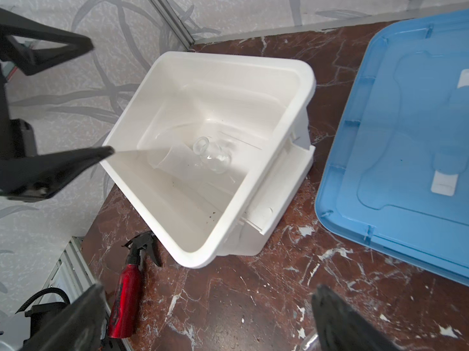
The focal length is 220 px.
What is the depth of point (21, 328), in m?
0.352
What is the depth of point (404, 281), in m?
0.249
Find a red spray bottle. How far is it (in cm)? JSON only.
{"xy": [124, 310], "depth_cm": 41.6}
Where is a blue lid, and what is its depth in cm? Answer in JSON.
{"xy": [420, 191], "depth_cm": 26.5}
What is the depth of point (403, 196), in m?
0.271
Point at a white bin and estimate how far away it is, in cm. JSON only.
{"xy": [236, 99], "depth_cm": 37.3}
